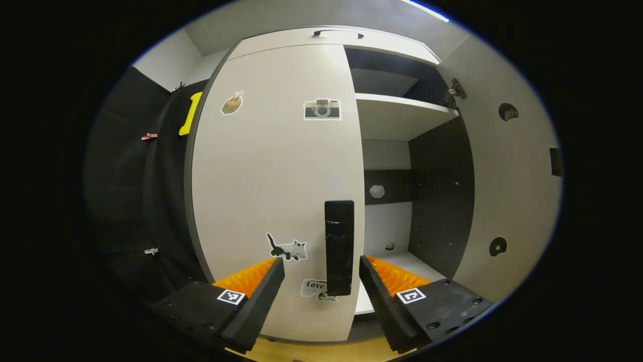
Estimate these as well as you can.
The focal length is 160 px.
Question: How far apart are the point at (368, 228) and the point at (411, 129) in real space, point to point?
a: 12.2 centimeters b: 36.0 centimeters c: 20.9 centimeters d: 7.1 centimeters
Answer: b: 36.0 centimeters

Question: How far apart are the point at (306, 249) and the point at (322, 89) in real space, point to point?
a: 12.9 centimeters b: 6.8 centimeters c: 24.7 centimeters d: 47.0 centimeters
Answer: c: 24.7 centimeters

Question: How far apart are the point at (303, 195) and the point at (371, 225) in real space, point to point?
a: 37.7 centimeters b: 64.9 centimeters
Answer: a: 37.7 centimeters

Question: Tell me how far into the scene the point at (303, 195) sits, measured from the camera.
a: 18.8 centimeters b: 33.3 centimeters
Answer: a: 18.8 centimeters

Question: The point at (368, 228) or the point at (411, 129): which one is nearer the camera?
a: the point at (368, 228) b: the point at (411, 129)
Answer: b: the point at (411, 129)

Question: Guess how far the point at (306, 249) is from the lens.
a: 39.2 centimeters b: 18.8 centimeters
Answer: b: 18.8 centimeters

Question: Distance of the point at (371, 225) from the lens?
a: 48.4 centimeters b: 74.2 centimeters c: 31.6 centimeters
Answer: a: 48.4 centimeters

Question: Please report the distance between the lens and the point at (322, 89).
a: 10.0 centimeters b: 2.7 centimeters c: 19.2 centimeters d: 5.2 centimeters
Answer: c: 19.2 centimeters

